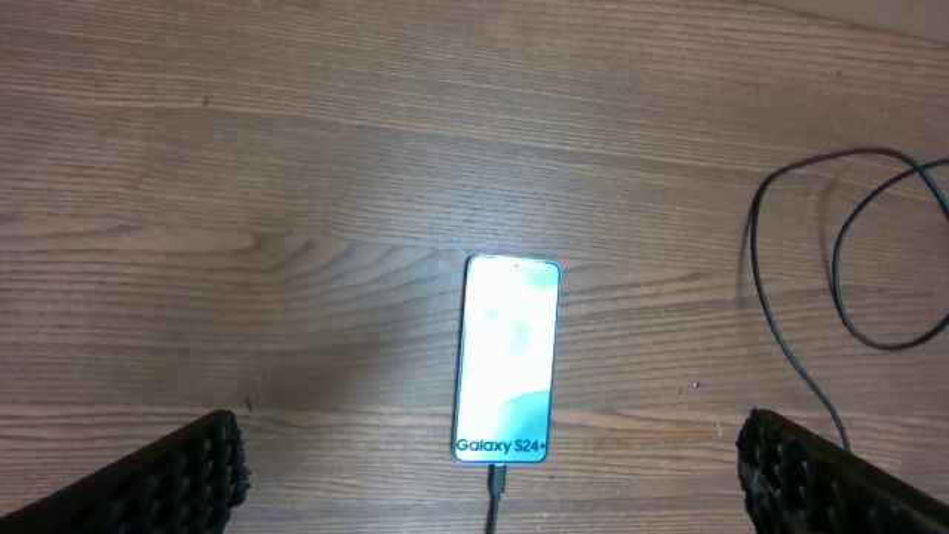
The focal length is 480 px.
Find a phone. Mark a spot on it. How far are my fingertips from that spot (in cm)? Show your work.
Where the fingertips would meet: pixel (470, 438), depth ≈ 9.5 cm
Phone: pixel (512, 284), depth ≈ 37.4 cm
Forward = object depth − fingertip depth = 37.4 − 9.5 = 27.9 cm
Right of the fingertips ≈ 2.9 cm
Down from the fingertips ≈ -2.1 cm
Distance = √(forward² + right² + down²) = √(27.9² + 2.9² + (-2.1)²) = 28.1 cm
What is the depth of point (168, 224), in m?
0.333
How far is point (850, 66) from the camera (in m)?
0.468
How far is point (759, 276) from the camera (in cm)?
43.6
